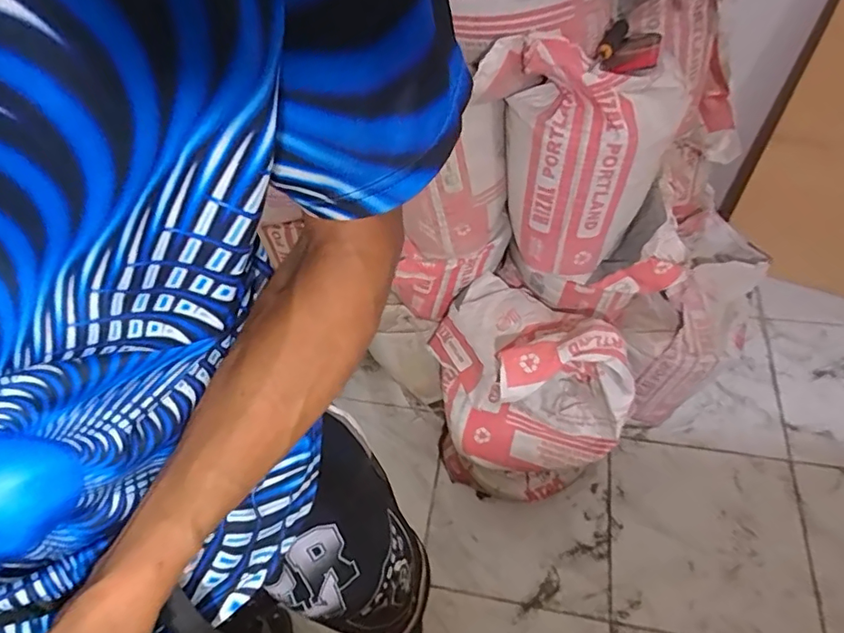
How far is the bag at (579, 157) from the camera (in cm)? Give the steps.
Opposite edges: (565, 37), (565, 279)
Physical span ≈ 38.6 cm
Span in pixels = 279 − 37 = 242 px
Focal length ≈ 530 px
Depth = focal length × physical span ÷ span in pixels = 530 × 38.6 ÷ 242 = 84.5 cm
